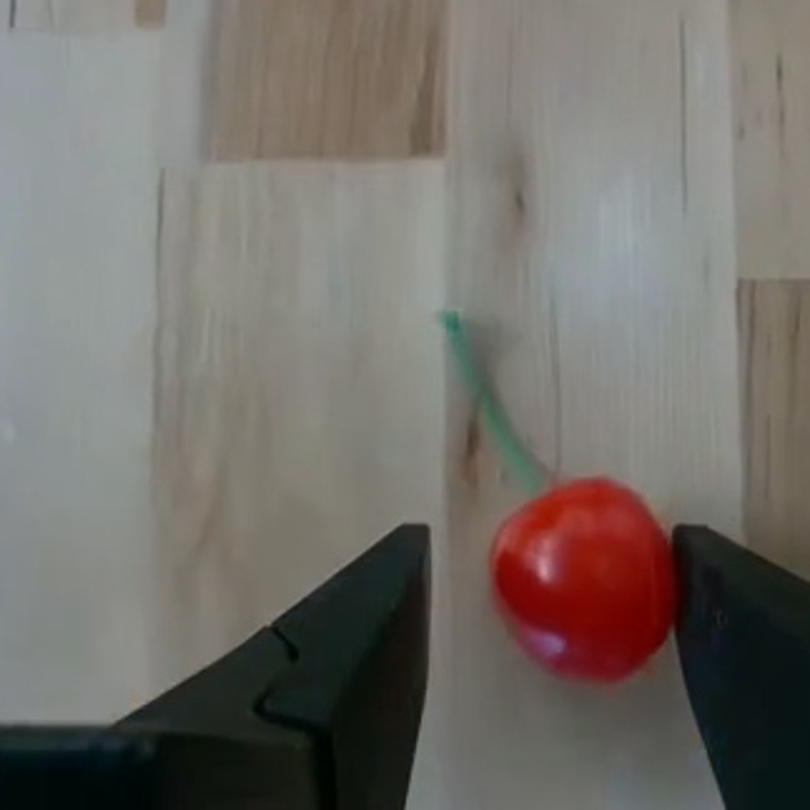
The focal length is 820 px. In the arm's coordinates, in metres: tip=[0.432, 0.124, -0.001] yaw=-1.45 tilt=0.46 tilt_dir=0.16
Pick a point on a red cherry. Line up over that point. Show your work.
Red cherry: pixel (580, 578)
Going straight down, the gripper lands at: (567, 567)
Offset right in the picture ≈ 0.001 m
Offset up in the picture ≈ -0.001 m
Picture right, in the arm's axes = (cos(yaw), sin(yaw)) = (cos(-1.45), sin(-1.45)) = (0.121, -0.993)
Picture up, in the arm's axes = (-sin(yaw), cos(yaw)) = (0.993, 0.121)
Move = offset right × picture right + offset up × picture up = 0.001 × (0.121, -0.993) + (-0.001) × (0.993, 0.121) = (-0.001, -0.001) m
Target = tip + move = (0.432, 0.124) + (-0.001, -0.001) = (0.431, 0.123) m
Length of the move = √((-0.001)² + (-0.001)²) = 0.001 m
Already lined up (within 0.02 m)? 0.001 < 0.02, so yes
